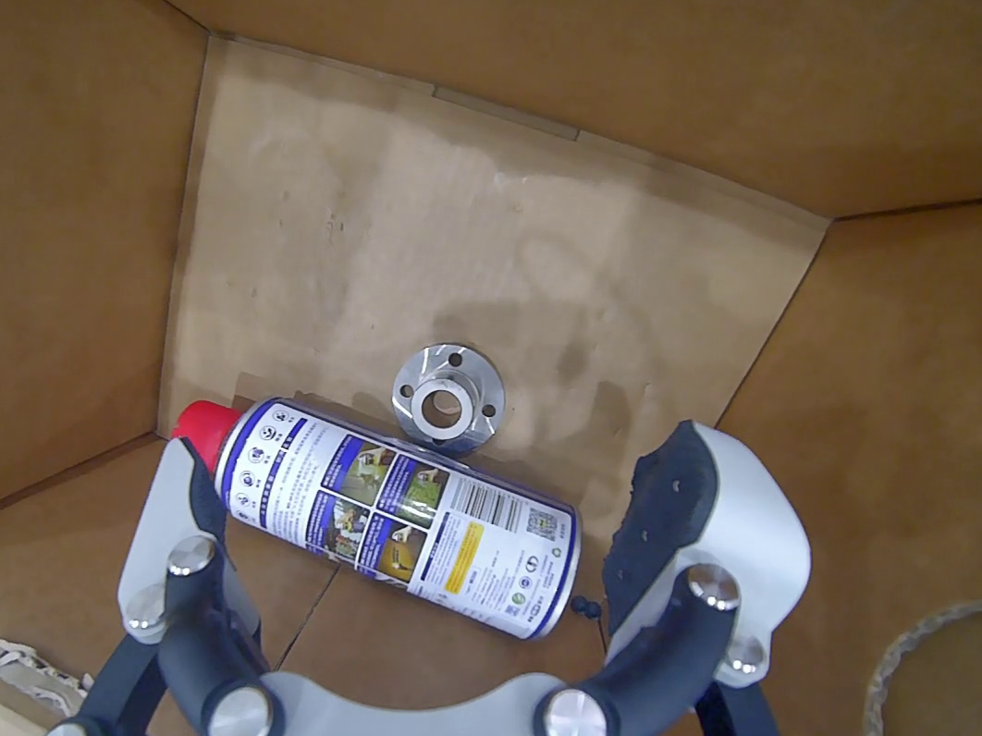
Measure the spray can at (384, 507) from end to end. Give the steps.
Physical span ≈ 15.9 cm
Opposite edges: (224, 443), (573, 584)
Span in pixels = sqrt((573 - 224)^2 + (584 - 443)^2) = 376 px
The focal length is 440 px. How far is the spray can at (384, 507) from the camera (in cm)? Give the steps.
Distance = focal length * physical span / span in pixels = 440 * 15.9 / 376 = 18.6 cm
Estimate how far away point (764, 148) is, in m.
0.134
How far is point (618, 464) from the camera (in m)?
0.220
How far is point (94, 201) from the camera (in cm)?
17.6
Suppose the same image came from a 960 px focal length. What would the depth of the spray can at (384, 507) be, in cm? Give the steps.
Distance = focal length * physical span / span in pixels = 960 * 15.9 / 376 = 40.6 cm
